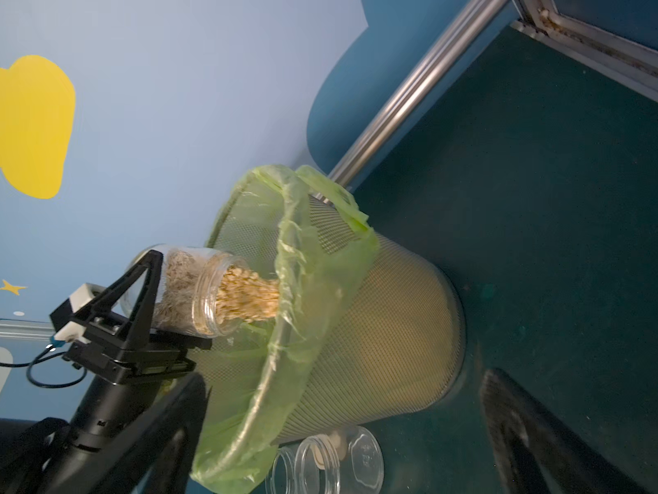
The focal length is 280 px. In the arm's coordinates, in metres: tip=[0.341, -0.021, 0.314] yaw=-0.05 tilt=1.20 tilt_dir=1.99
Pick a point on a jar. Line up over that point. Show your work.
Jar: at (193, 266)
Where the gripper would land: (575, 397)
Gap right in the picture ≈ -0.203 m
Gap up in the picture ≈ 0.103 m
Picture right, in the arm's axes = (cos(yaw), sin(yaw)) = (cos(-0.05), sin(-0.05)) = (0.999, -0.050)
Picture up, in the arm's axes = (-sin(yaw), cos(yaw)) = (0.050, 0.999)
Move = gap right · picture right + gap up · picture up = -0.203 · (0.999, -0.050) + 0.103 · (0.050, 0.999) = (-0.198, 0.113) m
Target = tip + move = (0.341, -0.021) + (-0.198, 0.113) = (0.143, 0.092) m
Distance to move = √((-0.198)² + 0.113²) = 0.228 m
Lined up before the move (within 0.02 m)? 0.228 ≥ 0.02, so no
